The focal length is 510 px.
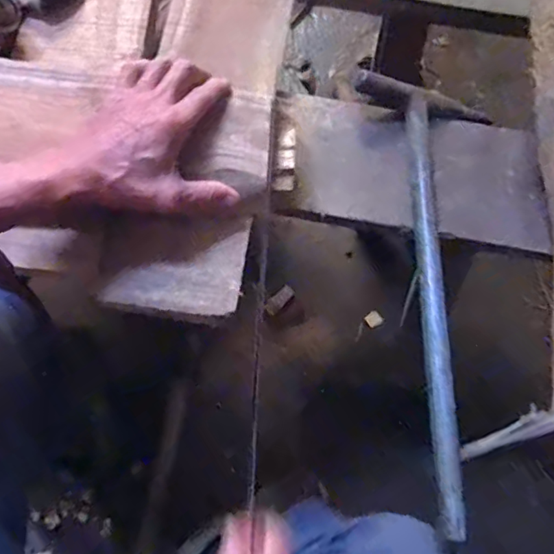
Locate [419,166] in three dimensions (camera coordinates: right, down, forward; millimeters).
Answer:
(140, -111, 515)

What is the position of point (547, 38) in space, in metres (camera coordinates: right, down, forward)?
(0.276, -0.245, 0.533)

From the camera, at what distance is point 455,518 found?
0.421 m

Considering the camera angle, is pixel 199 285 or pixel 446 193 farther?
pixel 446 193

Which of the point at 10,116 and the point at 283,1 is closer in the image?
the point at 10,116

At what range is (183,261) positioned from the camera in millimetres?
454

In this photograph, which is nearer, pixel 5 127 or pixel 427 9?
pixel 5 127

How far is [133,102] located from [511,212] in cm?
37.2

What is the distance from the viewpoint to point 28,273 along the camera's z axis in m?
0.444

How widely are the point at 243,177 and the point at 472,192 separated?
23.9cm

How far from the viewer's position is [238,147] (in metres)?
0.441

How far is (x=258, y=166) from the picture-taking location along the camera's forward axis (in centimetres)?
43.6

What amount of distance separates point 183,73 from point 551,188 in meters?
0.352

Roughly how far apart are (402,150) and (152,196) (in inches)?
10.40

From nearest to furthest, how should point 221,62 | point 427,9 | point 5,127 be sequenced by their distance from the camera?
point 5,127, point 221,62, point 427,9

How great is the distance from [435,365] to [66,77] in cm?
41.6

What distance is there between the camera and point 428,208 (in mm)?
507

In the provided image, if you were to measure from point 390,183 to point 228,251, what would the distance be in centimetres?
18.1

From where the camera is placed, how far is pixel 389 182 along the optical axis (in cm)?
51.4

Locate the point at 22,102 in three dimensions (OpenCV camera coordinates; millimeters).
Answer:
(-228, -157, 438)

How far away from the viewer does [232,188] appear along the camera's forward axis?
432 millimetres

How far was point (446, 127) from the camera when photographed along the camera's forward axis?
1.765 feet

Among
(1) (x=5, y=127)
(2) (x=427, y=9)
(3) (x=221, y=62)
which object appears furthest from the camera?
(2) (x=427, y=9)
